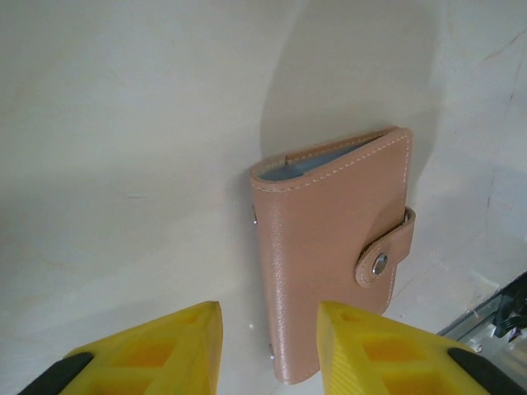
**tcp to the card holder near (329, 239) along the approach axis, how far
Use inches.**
1.3

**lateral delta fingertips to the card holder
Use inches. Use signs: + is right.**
+0.9

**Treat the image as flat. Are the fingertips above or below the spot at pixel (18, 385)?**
above

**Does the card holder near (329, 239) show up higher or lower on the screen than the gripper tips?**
higher

